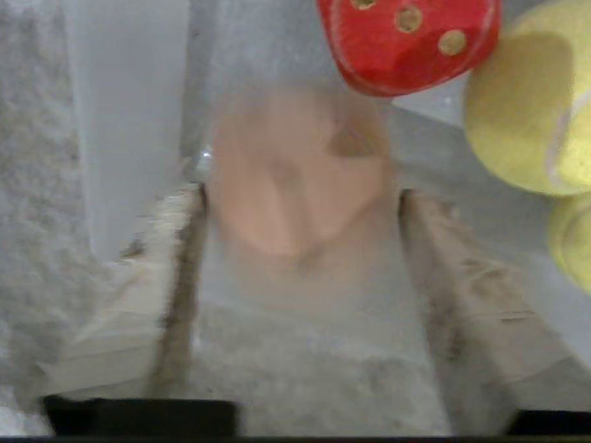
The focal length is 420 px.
The spot at pixel column 366, row 60 — depth? Give it in centimetres.
Approx. 12.5 centimetres.
How much distance lies between the spot at pixel column 202, row 107 and the spot at pixel column 107, row 8, point to point? Give it in centimetres.
Approx. 5.9 centimetres.
Calculate the distance from the spot at pixel column 366, row 60 to the spot at pixel column 436, row 48. Give it in centimetres.
Approx. 2.0 centimetres.
